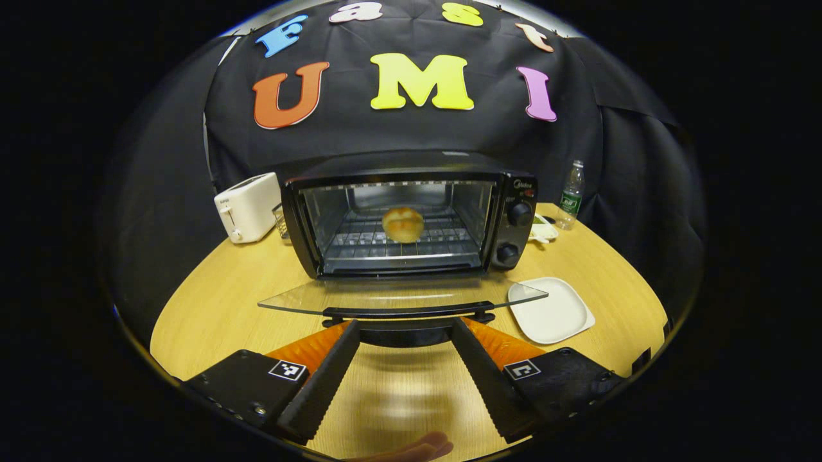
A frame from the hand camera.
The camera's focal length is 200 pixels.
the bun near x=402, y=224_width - 0.066 metres
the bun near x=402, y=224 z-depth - 0.319 metres
